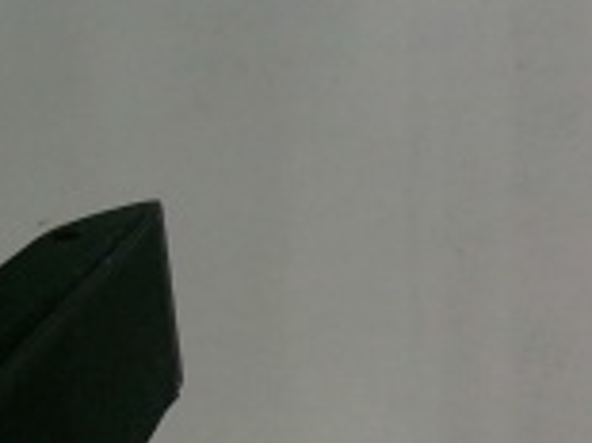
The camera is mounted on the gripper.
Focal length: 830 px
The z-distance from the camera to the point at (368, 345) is 21 cm.
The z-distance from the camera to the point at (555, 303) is 20 cm.
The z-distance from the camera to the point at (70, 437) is 8 cm.
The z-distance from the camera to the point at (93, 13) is 22 cm.
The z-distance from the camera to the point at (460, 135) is 20 cm.
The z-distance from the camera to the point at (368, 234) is 21 cm.
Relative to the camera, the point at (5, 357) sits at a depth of 7 cm.
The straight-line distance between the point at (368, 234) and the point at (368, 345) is 3 cm.
